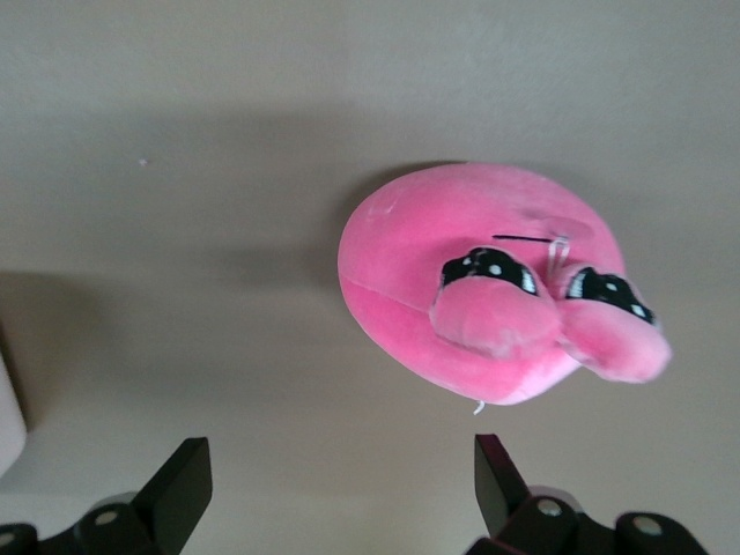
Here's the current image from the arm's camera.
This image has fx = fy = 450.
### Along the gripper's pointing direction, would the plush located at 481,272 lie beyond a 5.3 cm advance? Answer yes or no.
No.

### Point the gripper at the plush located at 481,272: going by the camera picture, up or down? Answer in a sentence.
To be aimed dead at the plush located at 481,272, I should move in my camera view up.

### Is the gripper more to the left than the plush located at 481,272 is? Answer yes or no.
Yes.

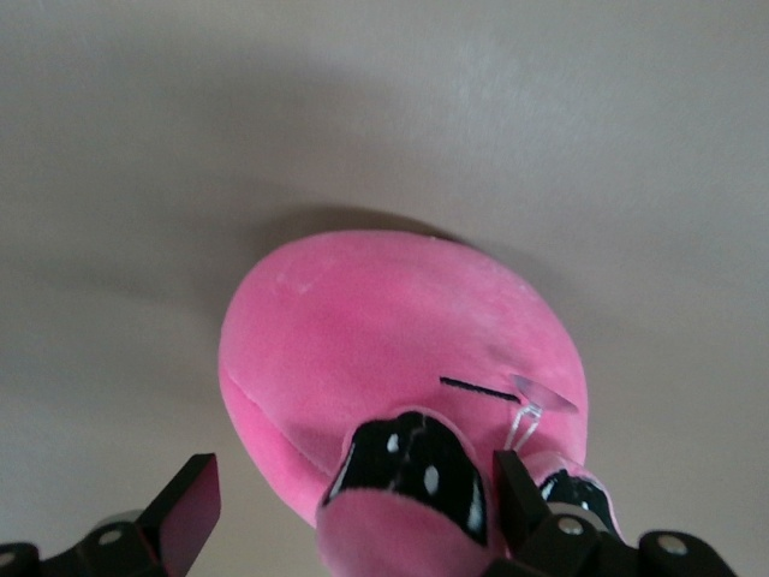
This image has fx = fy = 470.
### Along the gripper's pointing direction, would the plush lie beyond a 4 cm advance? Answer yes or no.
No.

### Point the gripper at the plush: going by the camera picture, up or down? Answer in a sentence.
To be aimed dead at the plush, I should move in my camera view up.

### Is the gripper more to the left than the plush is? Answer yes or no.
Yes.

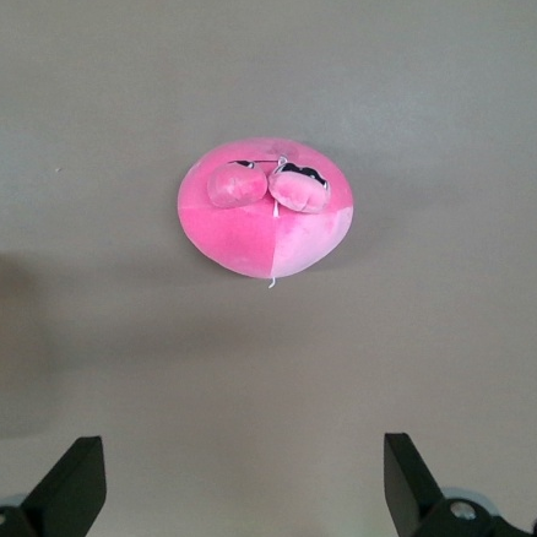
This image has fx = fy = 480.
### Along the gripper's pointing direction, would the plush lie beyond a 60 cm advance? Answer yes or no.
No.

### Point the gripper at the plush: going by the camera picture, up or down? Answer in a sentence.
To be aimed dead at the plush, I should move in my camera view up.

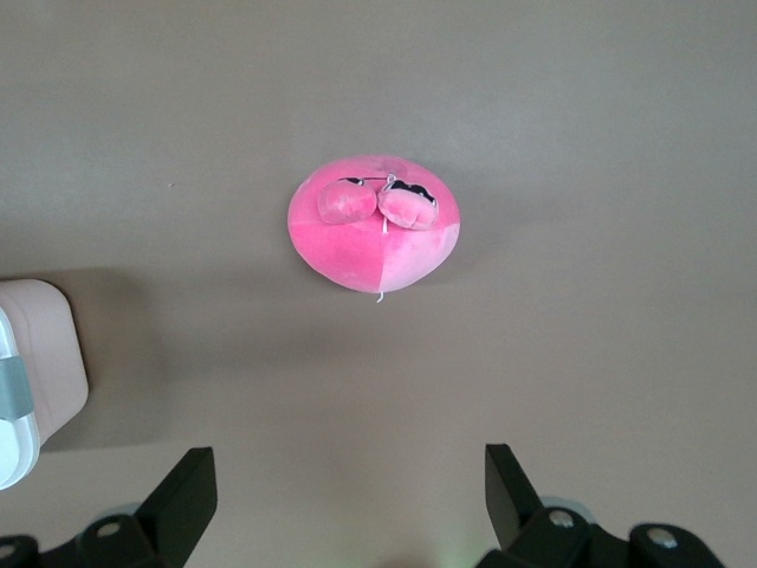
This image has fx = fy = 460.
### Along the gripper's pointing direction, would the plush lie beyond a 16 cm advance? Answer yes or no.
Yes.

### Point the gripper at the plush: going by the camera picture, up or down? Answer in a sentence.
To be aimed dead at the plush, I should move in my camera view up.

